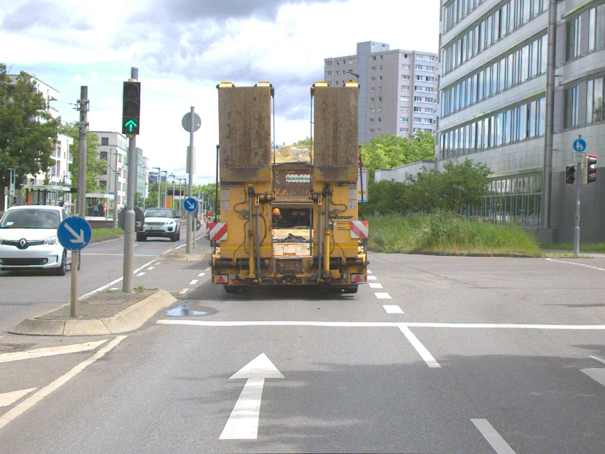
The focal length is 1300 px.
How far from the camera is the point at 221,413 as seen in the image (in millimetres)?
9604

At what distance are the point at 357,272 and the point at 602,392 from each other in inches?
387

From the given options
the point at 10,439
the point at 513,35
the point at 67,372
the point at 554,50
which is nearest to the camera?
the point at 10,439

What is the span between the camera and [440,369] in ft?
40.3

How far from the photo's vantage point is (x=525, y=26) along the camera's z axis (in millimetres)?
75494

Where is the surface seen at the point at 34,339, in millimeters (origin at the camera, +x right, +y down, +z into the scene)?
(-3055, 1274, 14857)

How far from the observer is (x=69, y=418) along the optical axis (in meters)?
9.31

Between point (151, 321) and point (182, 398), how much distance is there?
594 cm

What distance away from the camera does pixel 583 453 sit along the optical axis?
8193 mm

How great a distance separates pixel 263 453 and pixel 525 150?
223 feet

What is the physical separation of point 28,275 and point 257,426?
62.9 ft

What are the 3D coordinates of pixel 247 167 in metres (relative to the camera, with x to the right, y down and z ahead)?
(-0.87, -0.92, 20.31)

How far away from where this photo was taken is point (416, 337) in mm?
15229

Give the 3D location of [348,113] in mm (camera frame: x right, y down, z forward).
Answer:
(726, -1762, 20293)

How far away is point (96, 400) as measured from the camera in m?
10.1

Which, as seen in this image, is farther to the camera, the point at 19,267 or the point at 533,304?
the point at 19,267

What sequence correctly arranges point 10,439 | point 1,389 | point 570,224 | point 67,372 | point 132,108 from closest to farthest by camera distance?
point 10,439
point 1,389
point 67,372
point 132,108
point 570,224

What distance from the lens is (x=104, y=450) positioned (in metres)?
8.17

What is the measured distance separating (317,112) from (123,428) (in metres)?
11.8

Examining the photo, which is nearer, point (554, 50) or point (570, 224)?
point (570, 224)

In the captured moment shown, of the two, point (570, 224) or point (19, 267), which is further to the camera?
point (570, 224)

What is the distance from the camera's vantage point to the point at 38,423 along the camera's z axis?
9.11 meters

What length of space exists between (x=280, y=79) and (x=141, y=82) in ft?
7.23
